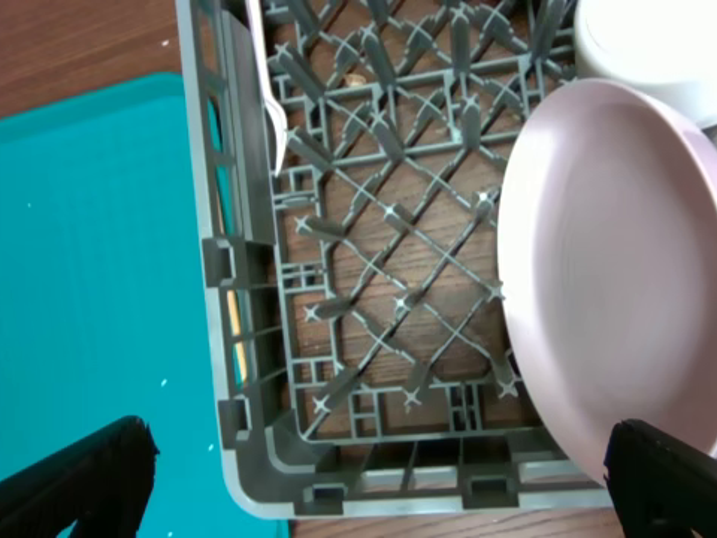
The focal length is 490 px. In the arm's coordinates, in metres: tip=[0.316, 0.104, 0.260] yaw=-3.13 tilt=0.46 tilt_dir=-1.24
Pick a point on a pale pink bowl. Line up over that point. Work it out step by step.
Pale pink bowl: at (631, 262)
Where the gripper would land: (437, 319)
Gap right in the picture ~ 0.093 m
Gap up in the picture ~ 0.039 m
Picture right, in the arm's axes = (cos(yaw), sin(yaw)) = (cos(-3.13), sin(-3.13)) = (-1.000, -0.012)
Picture up, in the arm's axes = (-sin(yaw), cos(yaw)) = (0.012, -1.000)
Move = gap right * picture right + gap up * picture up = 0.093 * (-1.000, -0.012) + 0.039 * (0.012, -1.000) = (-0.093, -0.040) m
Goal = tip + move = (0.316, 0.104) + (-0.093, -0.040) = (0.223, 0.064) m
Distance to move = sqrt((-0.093)**2 + (-0.040)**2) = 0.101 m
Lined up to begin with (within 0.02 m)? 0.101 >= 0.02, so no
